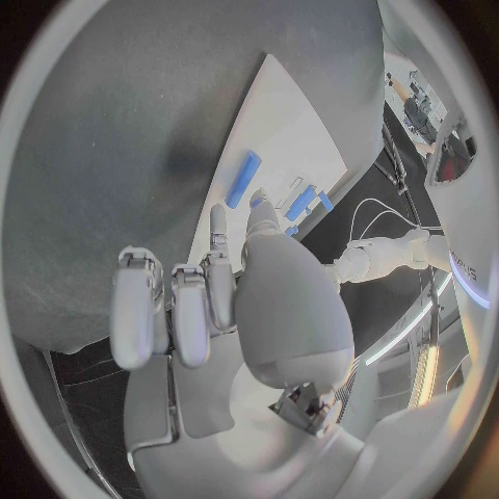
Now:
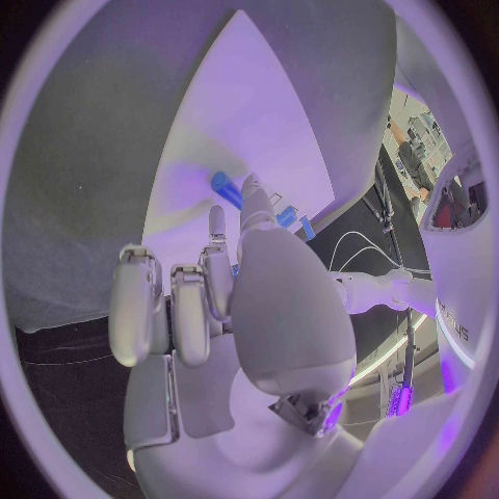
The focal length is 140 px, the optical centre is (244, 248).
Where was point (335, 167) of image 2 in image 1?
[343, 143]
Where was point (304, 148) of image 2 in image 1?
[316, 136]
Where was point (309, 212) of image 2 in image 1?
[325, 187]
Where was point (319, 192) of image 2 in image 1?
[332, 167]
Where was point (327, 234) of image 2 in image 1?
[345, 204]
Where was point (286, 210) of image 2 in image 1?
[307, 189]
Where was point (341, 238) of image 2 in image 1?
[358, 207]
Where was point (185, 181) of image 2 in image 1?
[233, 180]
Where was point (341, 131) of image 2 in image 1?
[344, 113]
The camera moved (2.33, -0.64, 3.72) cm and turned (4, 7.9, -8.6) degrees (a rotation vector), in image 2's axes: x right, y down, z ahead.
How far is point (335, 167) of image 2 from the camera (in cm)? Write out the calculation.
Same point in image 1: (343, 143)
Lens distortion: too large to triangulate
Depth by eye ≈ 18.9 cm
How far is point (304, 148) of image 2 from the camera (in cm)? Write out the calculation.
Same point in image 1: (316, 136)
Lens distortion: too large to triangulate
Depth by eye ≈ 12.6 cm
